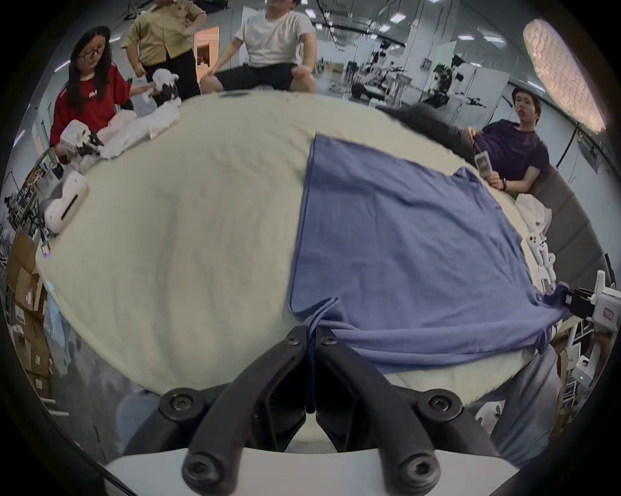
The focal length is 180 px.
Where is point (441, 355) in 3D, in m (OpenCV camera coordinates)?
(0.138, 0.114, 0.141)

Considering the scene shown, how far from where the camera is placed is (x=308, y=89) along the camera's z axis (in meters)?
0.790

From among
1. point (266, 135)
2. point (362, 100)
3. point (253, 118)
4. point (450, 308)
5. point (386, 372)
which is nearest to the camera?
point (386, 372)

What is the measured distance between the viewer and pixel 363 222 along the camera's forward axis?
0.795 ft

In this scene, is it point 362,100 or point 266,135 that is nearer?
point 266,135

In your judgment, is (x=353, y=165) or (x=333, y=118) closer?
(x=353, y=165)

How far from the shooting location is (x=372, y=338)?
14.3 cm

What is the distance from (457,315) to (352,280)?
0.160m

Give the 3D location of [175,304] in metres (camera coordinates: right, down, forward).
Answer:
(-0.138, 0.058, 0.148)

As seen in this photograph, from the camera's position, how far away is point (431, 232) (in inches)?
10.12

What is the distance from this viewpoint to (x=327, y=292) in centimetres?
18.1

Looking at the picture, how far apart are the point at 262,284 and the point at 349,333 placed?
0.094 meters

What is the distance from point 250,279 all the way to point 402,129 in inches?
30.46

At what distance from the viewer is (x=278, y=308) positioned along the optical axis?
0.543ft

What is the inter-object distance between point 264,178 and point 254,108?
434mm

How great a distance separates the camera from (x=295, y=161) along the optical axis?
0.303m

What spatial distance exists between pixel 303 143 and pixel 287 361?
1.271ft

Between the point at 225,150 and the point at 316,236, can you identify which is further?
the point at 225,150

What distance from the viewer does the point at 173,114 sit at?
384 millimetres

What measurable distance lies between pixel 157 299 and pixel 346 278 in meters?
0.207

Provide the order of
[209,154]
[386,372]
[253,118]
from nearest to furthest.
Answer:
[386,372] → [209,154] → [253,118]

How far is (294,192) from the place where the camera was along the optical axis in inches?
10.09

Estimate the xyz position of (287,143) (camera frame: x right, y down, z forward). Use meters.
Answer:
(-0.050, -0.220, 0.341)
